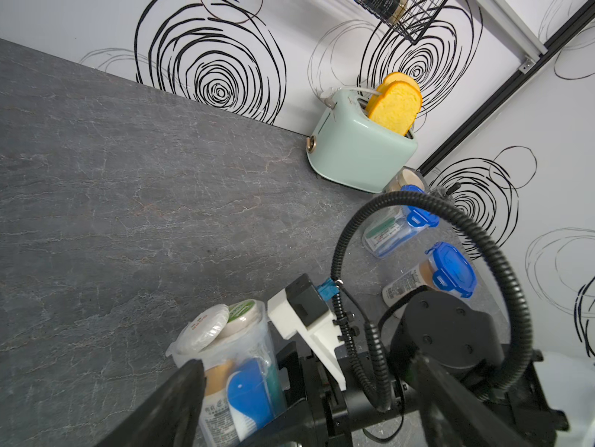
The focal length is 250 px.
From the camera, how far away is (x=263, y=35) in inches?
20.83

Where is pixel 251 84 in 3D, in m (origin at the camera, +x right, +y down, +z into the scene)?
(-0.107, -0.306, 0.598)

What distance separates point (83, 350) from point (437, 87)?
902 mm

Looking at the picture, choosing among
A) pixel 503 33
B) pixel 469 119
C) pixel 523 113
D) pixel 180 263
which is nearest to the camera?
pixel 180 263

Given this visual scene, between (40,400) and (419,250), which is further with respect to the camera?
(419,250)

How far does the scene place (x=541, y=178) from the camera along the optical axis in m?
0.650

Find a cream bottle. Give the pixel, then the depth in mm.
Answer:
(218, 410), 188 mm

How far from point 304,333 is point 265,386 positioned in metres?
0.050

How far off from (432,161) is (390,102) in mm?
516

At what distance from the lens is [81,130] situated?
1.323ft

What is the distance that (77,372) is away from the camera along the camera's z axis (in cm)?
25.3

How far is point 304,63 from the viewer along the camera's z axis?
587 mm

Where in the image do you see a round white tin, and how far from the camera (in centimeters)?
(204, 329), 18.9 centimeters

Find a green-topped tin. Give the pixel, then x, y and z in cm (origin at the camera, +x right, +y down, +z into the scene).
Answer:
(243, 309), at (-4.5, 6.8, 21.0)

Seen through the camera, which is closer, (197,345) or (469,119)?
(197,345)

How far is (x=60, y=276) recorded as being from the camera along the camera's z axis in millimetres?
290

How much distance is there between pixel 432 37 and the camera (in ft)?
1.947

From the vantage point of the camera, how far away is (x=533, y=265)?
645mm

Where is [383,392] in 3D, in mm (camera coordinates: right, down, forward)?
(64, 116, 180)

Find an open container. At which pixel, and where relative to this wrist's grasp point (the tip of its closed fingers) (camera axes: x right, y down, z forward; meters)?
(258, 340), offset (-0.036, 0.038, 0.110)

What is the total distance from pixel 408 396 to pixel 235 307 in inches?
6.65
